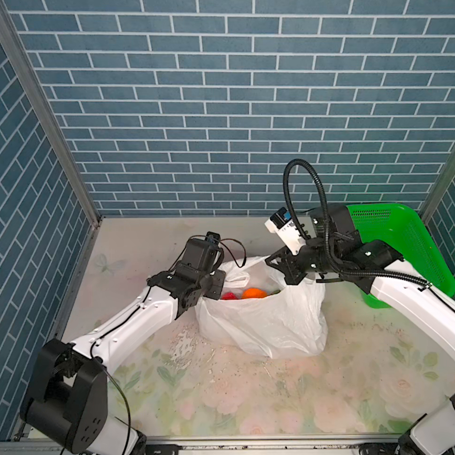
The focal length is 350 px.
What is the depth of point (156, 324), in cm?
56.3
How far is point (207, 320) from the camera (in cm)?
81.4
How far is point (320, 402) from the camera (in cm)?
84.2
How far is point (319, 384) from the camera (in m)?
0.867
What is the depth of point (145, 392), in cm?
85.3
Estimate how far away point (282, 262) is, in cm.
67.7
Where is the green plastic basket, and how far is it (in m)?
(428, 260), 1.043 m
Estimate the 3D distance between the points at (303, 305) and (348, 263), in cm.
25.4
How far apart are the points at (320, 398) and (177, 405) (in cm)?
34.7
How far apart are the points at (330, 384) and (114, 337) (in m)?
0.590
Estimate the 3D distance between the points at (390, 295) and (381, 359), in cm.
45.3
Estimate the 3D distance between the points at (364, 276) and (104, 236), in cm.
93.1
